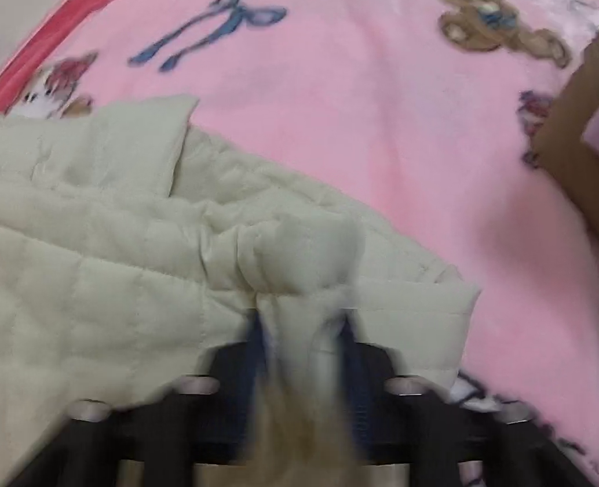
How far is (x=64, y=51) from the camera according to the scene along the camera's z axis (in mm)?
359

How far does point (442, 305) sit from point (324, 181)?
0.381 ft

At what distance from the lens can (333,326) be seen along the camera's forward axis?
123 millimetres

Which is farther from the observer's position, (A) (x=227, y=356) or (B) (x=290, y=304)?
(B) (x=290, y=304)

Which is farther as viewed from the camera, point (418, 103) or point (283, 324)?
point (418, 103)

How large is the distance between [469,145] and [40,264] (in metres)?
0.277

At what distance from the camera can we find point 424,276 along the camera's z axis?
0.170 metres

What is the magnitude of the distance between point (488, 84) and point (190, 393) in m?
0.330

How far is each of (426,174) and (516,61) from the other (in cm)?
20.9

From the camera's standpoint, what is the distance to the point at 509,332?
174 millimetres

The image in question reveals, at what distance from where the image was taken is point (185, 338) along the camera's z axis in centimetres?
13.2

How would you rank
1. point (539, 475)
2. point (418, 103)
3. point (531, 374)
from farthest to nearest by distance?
1. point (418, 103)
2. point (531, 374)
3. point (539, 475)

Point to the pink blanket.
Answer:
(360, 111)

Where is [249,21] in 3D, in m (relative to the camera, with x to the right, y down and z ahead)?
(-0.055, -0.243, 0.333)

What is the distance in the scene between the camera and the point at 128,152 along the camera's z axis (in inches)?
6.61

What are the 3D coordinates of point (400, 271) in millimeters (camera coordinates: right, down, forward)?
(49, 13, 168)

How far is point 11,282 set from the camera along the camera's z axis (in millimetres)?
121

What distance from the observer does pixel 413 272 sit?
16.9 cm
